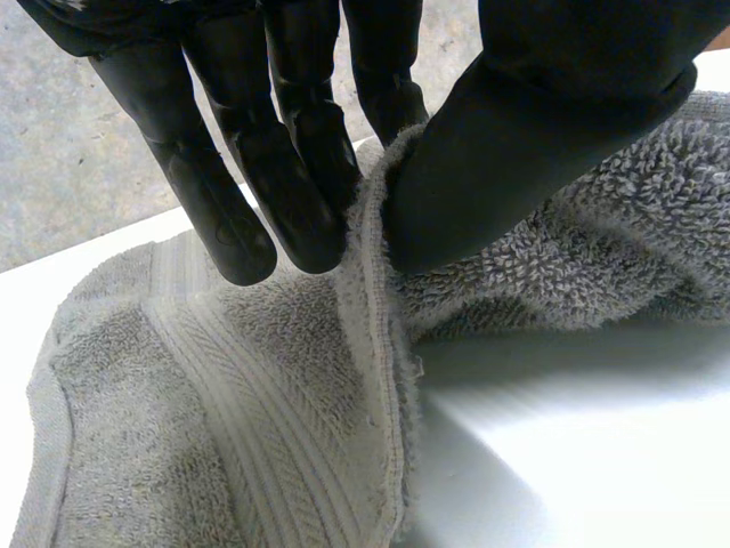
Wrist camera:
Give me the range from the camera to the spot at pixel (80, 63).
About 56.1 cm from the camera.
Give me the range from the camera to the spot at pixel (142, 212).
About 64.0 cm from the camera.
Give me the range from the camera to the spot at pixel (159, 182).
About 63.9 cm from the camera.
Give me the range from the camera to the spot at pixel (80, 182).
About 59.4 cm from the camera.
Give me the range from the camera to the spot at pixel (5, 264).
About 57.6 cm from the camera.
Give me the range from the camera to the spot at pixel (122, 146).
About 60.6 cm from the camera.
